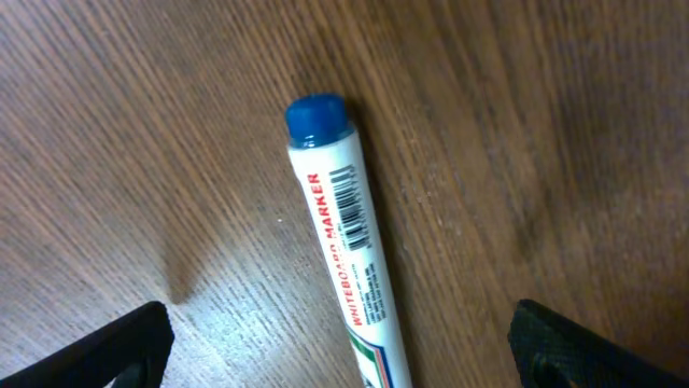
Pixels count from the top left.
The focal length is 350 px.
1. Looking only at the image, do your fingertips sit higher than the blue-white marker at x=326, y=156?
No.
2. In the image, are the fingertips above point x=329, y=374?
Yes.
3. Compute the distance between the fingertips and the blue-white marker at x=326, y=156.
0.047 m.
